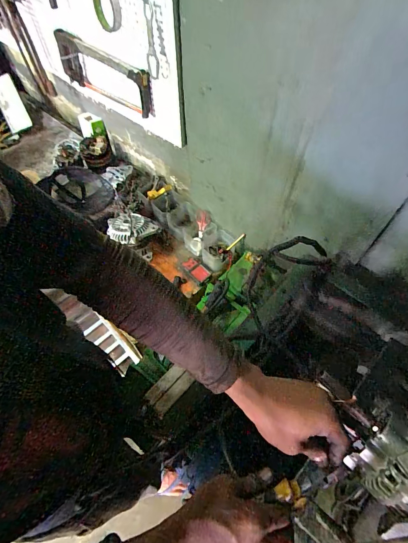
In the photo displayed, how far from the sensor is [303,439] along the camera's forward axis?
1.118 feet

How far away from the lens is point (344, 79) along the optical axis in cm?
56.0

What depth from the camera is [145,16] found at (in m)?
0.688

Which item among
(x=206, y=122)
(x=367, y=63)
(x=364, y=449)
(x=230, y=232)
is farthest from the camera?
(x=230, y=232)

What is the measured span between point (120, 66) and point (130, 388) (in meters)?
0.824

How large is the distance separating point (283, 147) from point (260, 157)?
7.1 centimetres

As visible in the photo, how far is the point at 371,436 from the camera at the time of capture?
40.2 cm

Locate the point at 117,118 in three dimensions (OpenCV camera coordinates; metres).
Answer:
(-0.315, -0.560, 1.120)

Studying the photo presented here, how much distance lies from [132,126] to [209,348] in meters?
0.993

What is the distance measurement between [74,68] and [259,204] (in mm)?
743

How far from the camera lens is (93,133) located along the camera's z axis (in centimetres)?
123.1

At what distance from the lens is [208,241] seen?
3.636 ft

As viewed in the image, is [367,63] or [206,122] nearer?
[367,63]

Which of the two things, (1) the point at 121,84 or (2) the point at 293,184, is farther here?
(1) the point at 121,84

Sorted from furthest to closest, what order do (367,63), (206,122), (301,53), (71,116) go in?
(71,116) → (206,122) → (301,53) → (367,63)

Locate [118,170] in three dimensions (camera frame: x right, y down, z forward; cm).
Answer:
(-32.5, -38.3, 116.7)

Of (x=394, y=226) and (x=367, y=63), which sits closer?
(x=367, y=63)

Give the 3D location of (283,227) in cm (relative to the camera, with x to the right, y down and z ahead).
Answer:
(22.1, -12.3, 85.6)

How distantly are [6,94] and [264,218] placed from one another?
1290mm

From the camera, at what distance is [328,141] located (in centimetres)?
65.8

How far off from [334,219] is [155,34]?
1.960 ft

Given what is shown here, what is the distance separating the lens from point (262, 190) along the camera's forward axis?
79.6 cm

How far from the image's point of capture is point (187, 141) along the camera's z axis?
941 millimetres
